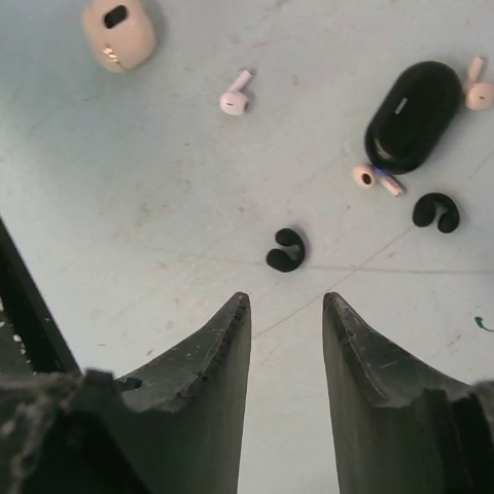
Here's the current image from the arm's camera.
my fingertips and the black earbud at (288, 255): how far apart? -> Roughly 12.7 cm.
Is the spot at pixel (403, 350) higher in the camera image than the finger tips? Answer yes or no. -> No.
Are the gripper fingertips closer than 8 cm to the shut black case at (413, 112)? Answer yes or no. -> No.
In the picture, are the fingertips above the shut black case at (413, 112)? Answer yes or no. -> No.
